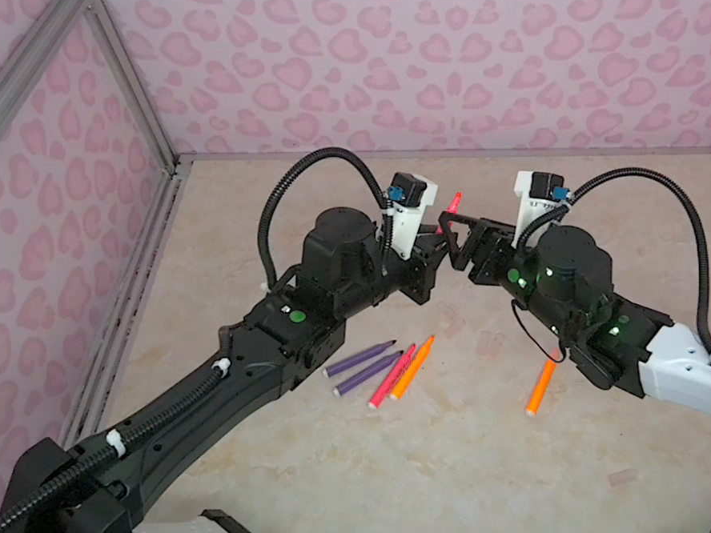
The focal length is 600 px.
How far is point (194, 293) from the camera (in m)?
1.036
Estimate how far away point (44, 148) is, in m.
0.897
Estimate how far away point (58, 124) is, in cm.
93.2
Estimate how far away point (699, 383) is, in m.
0.527
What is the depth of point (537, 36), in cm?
106.0
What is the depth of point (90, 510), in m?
0.403
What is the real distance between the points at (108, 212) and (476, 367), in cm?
69.9
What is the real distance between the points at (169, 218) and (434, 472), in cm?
69.0
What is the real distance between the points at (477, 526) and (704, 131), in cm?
88.9
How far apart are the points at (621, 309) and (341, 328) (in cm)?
28.7
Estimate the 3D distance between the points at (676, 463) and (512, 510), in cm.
24.6
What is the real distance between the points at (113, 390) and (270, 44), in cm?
63.0
